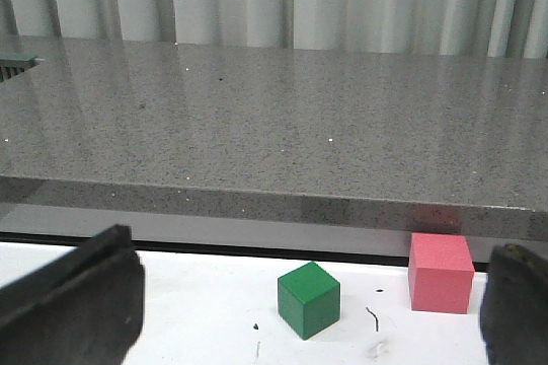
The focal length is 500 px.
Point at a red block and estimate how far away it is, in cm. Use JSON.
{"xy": [442, 270], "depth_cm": 51.8}
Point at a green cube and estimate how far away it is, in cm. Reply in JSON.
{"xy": [307, 290], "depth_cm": 50.2}
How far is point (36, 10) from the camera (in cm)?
118.1
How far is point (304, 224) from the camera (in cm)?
60.2
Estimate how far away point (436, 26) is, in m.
1.131
